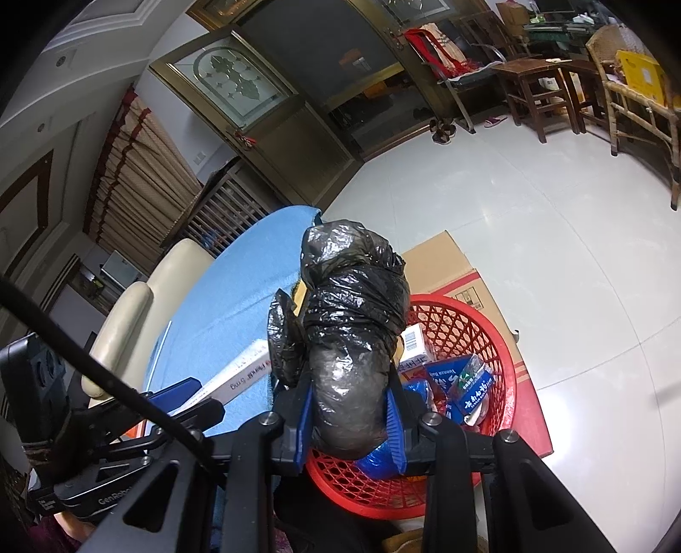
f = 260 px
depth reading for the surface at (567, 326) (cm) = 59.6
depth reading for the surface at (359, 364) (cm) = 10.9
depth reading for the surface at (436, 231) (cm) = 122.0
depth reading for the surface at (276, 277) (cm) = 46.4
depth reading for the surface at (519, 283) (cm) = 79.6
